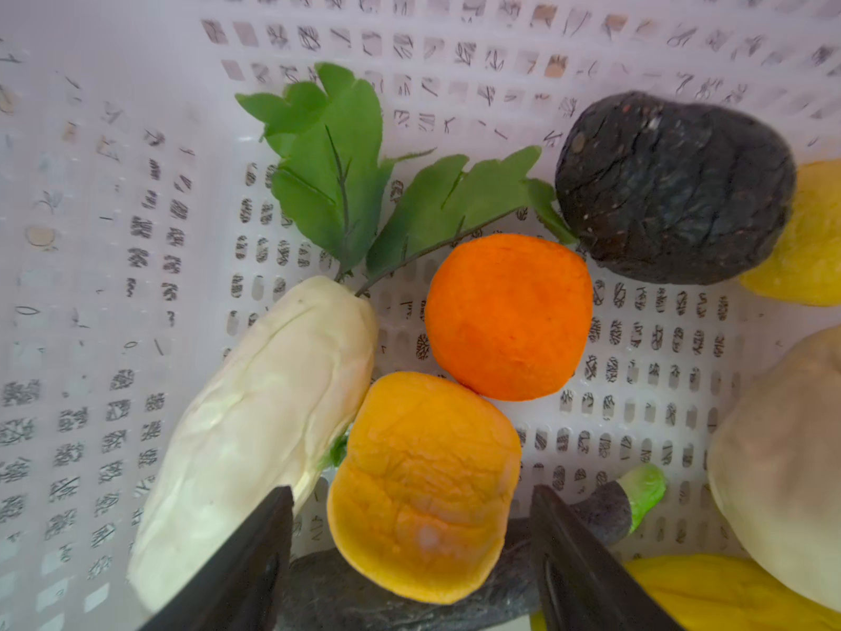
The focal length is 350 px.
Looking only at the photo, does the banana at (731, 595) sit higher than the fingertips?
no

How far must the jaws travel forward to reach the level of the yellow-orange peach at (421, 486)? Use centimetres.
0.6 cm

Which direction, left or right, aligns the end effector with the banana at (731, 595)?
right

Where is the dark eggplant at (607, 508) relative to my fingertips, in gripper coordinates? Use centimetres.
right 7.7 cm, down 3.9 cm, forward 2.6 cm

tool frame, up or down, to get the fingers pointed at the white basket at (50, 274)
up

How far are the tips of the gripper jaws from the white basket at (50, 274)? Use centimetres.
12.0 cm

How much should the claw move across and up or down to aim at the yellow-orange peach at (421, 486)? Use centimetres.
right 0.4 cm, up 0.1 cm

